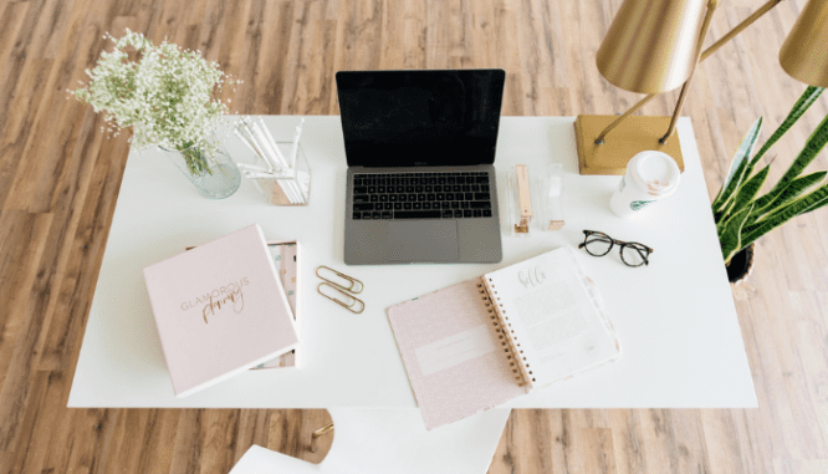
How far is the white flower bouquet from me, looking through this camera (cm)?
About 92.6 cm
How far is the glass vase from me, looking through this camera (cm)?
About 109.1 cm
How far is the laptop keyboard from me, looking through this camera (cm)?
About 113.6 cm
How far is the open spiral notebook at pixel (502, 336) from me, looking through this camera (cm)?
About 103.6 cm
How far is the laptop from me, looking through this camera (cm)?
About 116.7 cm
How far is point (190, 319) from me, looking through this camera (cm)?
About 99.9 cm
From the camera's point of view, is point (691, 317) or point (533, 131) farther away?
Point (533, 131)
